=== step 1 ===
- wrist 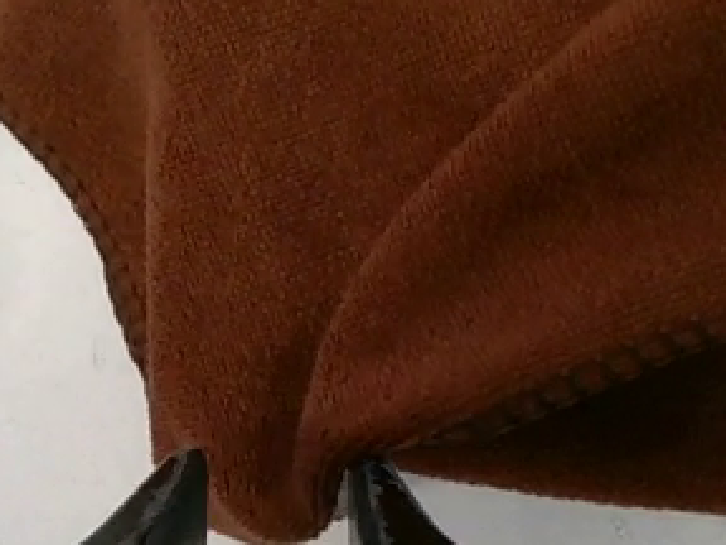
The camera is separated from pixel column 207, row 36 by 15.7 cm.
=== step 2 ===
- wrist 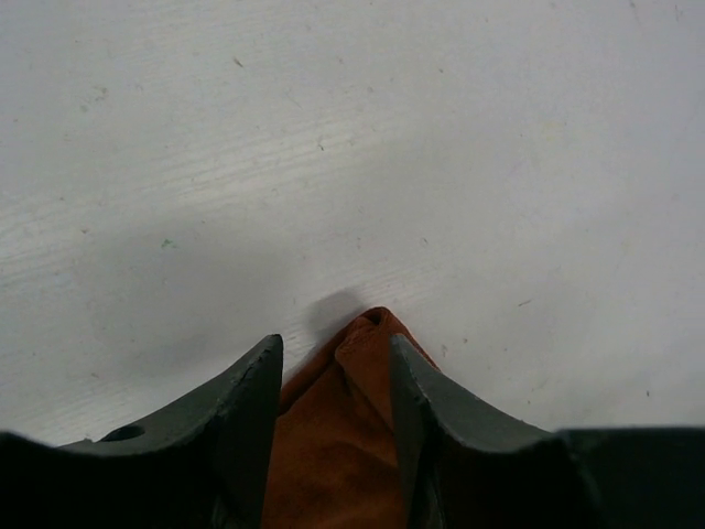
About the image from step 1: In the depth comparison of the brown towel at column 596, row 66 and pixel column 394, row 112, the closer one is the brown towel at column 596, row 66.
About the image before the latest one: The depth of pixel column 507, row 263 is 14.1 cm.
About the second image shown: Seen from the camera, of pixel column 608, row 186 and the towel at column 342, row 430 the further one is pixel column 608, row 186.
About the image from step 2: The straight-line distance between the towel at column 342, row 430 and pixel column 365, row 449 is 1.7 cm.
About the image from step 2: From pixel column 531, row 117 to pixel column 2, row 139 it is 26.4 cm.
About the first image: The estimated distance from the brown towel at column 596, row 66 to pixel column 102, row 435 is 15.3 cm.
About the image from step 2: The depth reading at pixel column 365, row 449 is 22.7 cm.
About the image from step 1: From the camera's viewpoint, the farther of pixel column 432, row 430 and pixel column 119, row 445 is pixel column 119, row 445.
